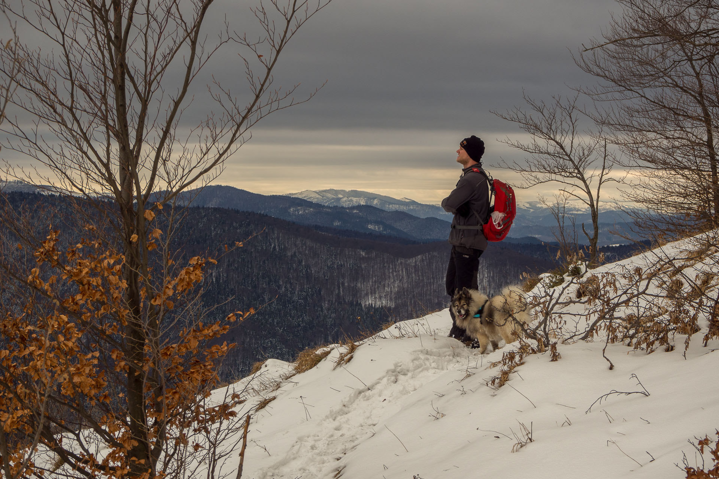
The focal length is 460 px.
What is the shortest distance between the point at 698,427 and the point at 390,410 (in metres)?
3.30

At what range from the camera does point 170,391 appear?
11.5 feet

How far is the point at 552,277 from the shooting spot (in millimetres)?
11328

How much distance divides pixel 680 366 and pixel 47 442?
15.7ft

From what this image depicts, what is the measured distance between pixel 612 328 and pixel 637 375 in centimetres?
103

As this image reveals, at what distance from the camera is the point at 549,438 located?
3.16 m

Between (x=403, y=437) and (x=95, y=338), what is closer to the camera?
(x=95, y=338)

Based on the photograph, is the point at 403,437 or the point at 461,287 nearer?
the point at 403,437

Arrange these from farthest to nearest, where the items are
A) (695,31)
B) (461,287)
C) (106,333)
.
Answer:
1. (695,31)
2. (461,287)
3. (106,333)

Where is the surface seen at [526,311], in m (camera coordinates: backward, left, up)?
(-6.46, -2.36, -1.01)

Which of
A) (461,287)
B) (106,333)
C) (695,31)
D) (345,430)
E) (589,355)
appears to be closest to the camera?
(106,333)

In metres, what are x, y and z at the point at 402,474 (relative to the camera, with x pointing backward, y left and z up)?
(-3.61, -0.34, -1.85)

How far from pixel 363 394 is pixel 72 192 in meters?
3.98

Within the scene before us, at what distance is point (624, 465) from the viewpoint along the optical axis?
257cm

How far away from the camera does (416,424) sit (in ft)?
14.8

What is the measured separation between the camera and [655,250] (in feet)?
34.2

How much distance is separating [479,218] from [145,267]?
4.13m

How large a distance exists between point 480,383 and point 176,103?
12.7 feet

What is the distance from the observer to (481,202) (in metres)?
6.04

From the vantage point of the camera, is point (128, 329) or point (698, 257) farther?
point (698, 257)

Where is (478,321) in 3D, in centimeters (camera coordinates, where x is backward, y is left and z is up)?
(-644, -168, -115)

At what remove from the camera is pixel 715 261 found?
5.09 metres

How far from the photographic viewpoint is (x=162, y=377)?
125 inches
